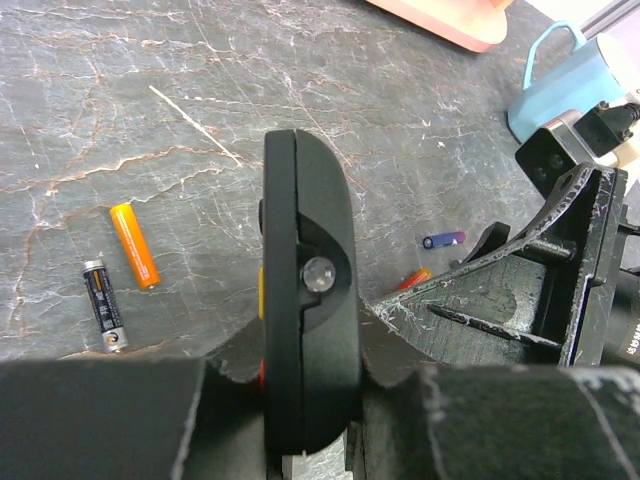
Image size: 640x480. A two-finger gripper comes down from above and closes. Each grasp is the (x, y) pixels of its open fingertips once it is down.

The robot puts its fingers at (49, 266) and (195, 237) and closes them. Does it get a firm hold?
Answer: No

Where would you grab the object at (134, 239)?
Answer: [[101, 185], [166, 314]]

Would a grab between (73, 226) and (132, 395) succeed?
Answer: Yes

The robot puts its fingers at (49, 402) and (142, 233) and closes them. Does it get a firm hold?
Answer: No

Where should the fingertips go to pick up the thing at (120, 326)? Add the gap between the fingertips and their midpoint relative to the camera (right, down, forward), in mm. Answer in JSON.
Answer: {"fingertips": [[88, 245], [122, 373]], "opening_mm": 61, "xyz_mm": [-102, 31, 179]}

